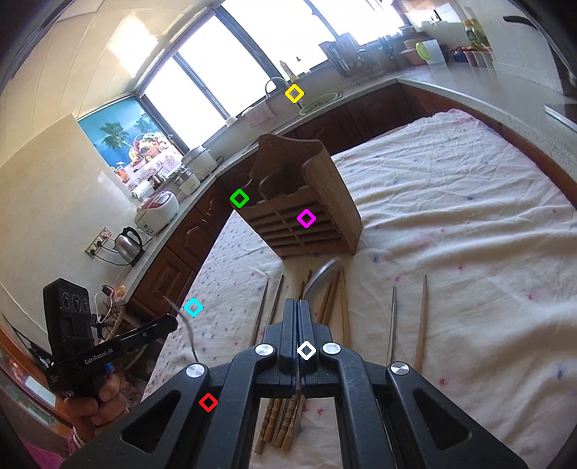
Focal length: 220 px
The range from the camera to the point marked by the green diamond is 0.329 m.
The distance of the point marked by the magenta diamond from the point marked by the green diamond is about 0.117 m.
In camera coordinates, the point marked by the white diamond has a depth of 0.080 m.
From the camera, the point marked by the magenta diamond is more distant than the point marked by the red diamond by 0.225 m.
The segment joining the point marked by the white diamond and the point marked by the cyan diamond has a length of 0.447 m.
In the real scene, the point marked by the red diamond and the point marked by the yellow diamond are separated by 1.821 m, point to point.
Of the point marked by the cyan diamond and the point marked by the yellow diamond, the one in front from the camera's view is the point marked by the cyan diamond.
